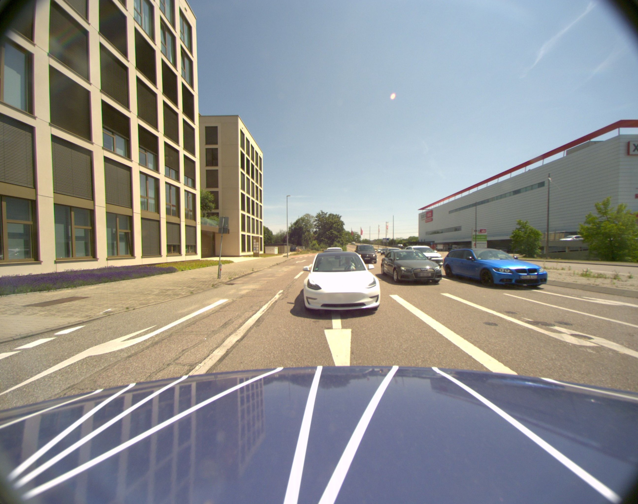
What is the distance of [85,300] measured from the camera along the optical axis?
7.63 m

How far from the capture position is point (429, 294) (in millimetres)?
7629

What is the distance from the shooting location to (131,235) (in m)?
16.4

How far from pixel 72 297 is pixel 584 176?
310 feet

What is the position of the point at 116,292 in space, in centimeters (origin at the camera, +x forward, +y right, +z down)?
(906, -823, 153)

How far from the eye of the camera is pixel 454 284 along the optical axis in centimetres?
968

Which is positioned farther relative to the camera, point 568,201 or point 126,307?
point 568,201

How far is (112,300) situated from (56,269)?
7680 mm

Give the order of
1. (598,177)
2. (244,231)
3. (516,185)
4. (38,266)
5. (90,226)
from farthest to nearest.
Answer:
(516,185) → (598,177) → (244,231) → (90,226) → (38,266)

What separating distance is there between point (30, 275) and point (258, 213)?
37882 mm

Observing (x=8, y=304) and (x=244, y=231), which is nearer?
(x=8, y=304)

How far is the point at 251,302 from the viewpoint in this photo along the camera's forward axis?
7.52m

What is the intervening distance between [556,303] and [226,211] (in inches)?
1517

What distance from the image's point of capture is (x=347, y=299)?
4848mm

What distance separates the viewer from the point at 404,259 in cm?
1208

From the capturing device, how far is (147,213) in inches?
699

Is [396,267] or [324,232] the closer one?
[396,267]

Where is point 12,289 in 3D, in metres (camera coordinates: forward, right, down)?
(7.60, -10.45, 1.17)

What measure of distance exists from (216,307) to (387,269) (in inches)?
293

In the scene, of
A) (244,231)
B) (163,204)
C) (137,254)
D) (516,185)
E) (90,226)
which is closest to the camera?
(90,226)

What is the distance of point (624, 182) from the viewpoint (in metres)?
51.3

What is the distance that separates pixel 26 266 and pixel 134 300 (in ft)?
24.9

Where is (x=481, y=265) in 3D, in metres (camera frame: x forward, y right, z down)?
(8.76, 6.31, 0.43)
